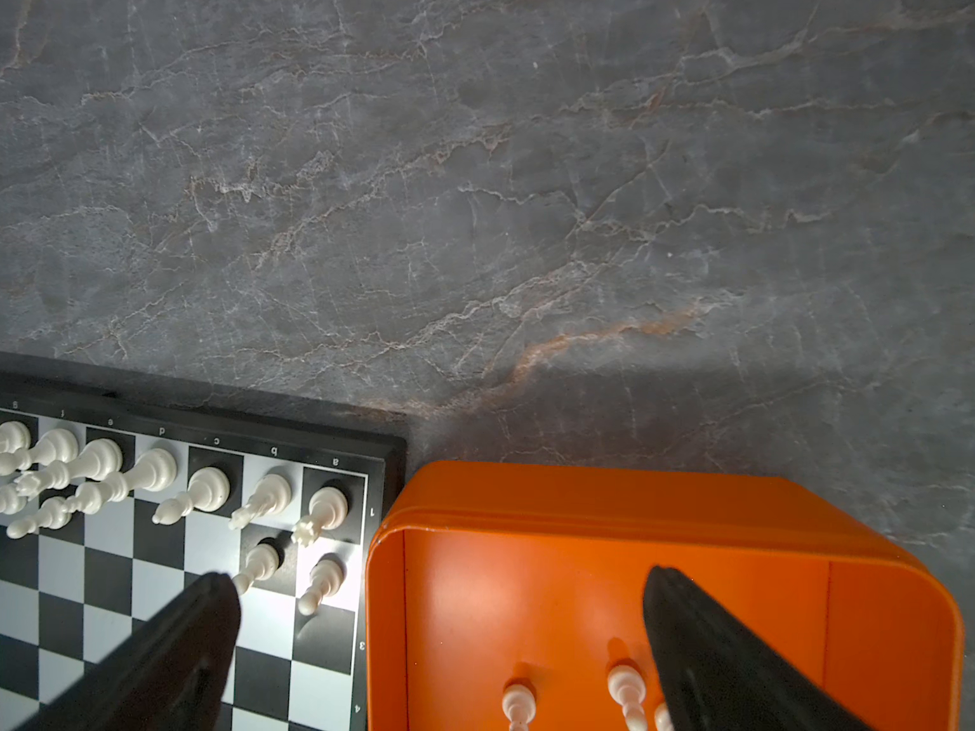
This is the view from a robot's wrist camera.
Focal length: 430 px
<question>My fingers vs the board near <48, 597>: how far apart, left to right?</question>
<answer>219 mm left.</answer>
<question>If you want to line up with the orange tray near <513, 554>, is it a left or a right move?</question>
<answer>Right.</answer>
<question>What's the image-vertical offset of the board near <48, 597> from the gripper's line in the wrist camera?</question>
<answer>139 mm down.</answer>
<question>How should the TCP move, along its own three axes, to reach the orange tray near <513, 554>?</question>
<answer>37 mm right, 84 mm down, 77 mm forward.</answer>
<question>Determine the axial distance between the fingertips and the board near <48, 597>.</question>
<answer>Roughly 97 mm.</answer>
